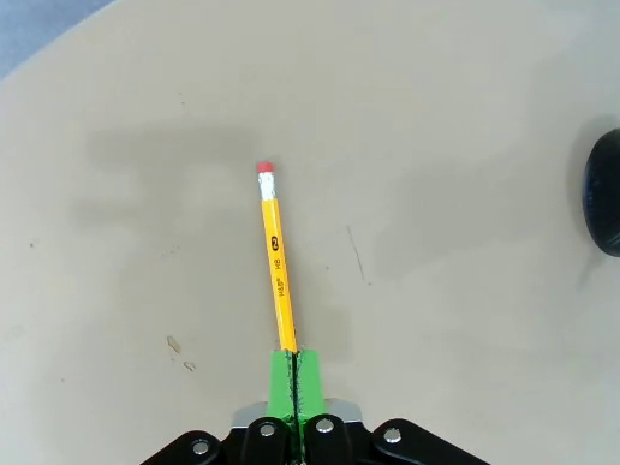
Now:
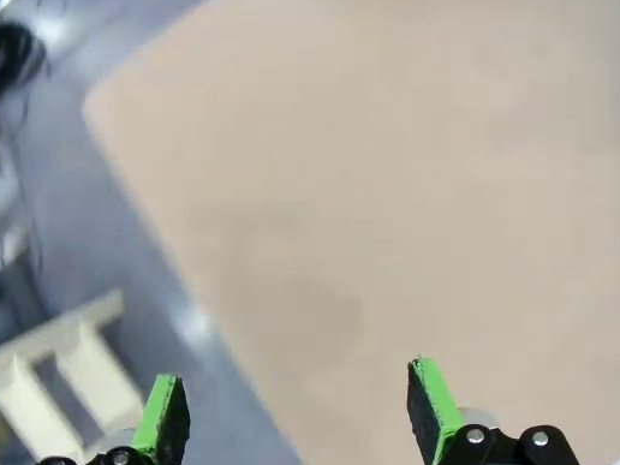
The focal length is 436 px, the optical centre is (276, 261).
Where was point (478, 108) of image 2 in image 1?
[160, 422]
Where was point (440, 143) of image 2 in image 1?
[111, 456]
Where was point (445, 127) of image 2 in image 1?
[115, 440]
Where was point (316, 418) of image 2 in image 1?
out of view
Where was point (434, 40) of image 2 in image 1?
[97, 323]
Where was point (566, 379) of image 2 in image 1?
out of view
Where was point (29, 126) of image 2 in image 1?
out of view
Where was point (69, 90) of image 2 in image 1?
out of view
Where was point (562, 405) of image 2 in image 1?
out of view
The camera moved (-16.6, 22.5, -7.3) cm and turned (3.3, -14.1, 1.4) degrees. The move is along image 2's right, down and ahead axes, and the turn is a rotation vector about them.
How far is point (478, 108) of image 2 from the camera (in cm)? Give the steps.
In image 1: (160, 422)
Lens distortion: too large to triangulate
Depth ~ 30.4 cm
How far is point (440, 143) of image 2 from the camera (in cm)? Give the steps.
In image 1: (111, 456)
Lens distortion: too large to triangulate
Depth ~ 31.6 cm
